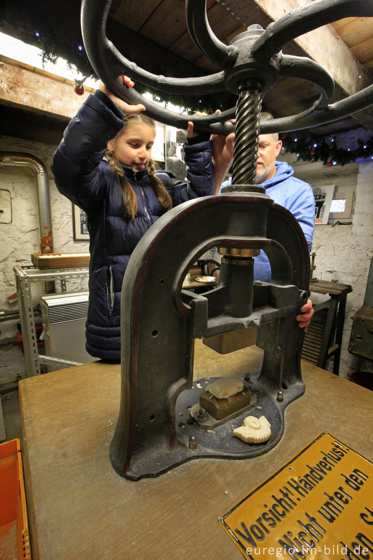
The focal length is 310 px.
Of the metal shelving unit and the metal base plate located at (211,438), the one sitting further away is the metal shelving unit.
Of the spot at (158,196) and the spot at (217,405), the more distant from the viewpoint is the spot at (158,196).
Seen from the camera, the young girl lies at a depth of 1.037 m.
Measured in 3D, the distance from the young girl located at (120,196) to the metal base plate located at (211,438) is 0.770 m.
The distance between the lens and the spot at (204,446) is 0.703 m.
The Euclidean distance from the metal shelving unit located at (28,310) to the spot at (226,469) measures 1.356 m.
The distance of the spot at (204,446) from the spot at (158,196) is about 0.827 m.
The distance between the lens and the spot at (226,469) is 0.661 m.
